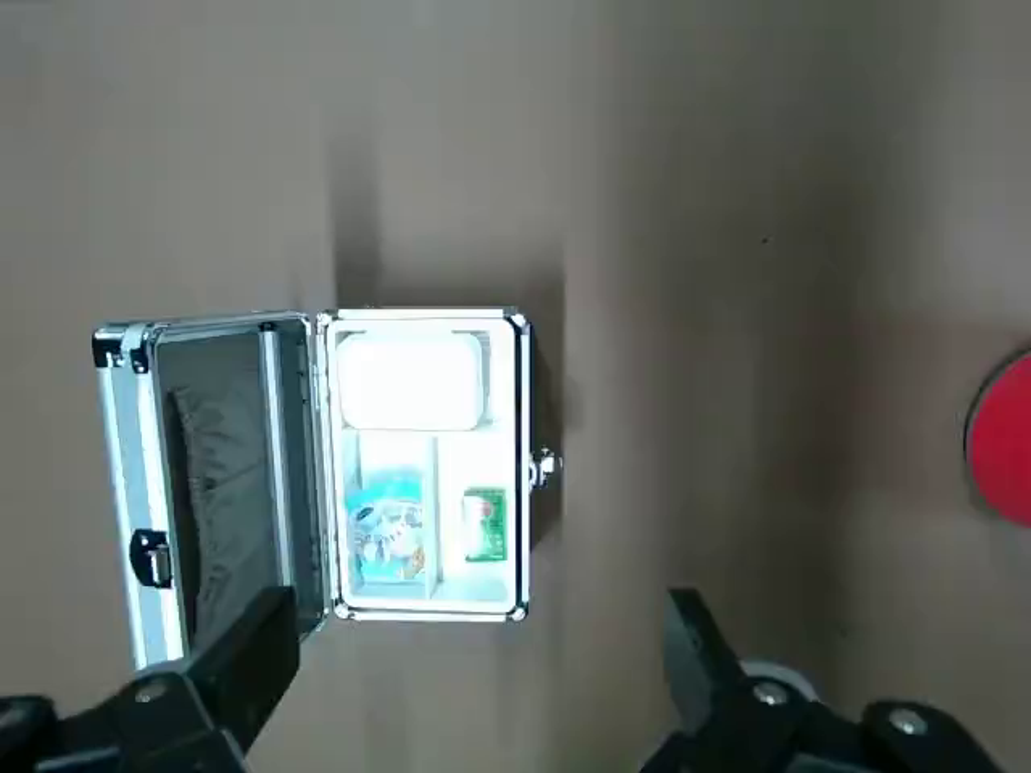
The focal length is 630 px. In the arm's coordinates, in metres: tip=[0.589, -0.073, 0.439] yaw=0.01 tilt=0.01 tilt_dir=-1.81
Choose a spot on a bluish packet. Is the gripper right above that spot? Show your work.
Bluish packet: pixel (387, 533)
Where the gripper would land: (516, 399)
Error right in the image: about -0.111 m
Error up in the image: about -0.119 m
Image right, in the arm's axes = (cos(yaw), sin(yaw)) = (cos(0.01), sin(0.01)) = (1.000, 0.010)
Image up, in the arm's axes = (-sin(yaw), cos(yaw)) = (-0.010, 1.000)
Move = error right * image right + error up * image up = -0.111 * (1.000, 0.010) + (-0.119) * (-0.010, 1.000) = (-0.110, -0.120) m
Target = tip + move = (0.589, -0.073) + (-0.110, -0.120) = (0.479, -0.193) m
Length of the move = sqrt((-0.110)^2 + (-0.120)^2) = 0.163 m
Lined up (within 0.02 m)? 0.163 >= 0.02, so no
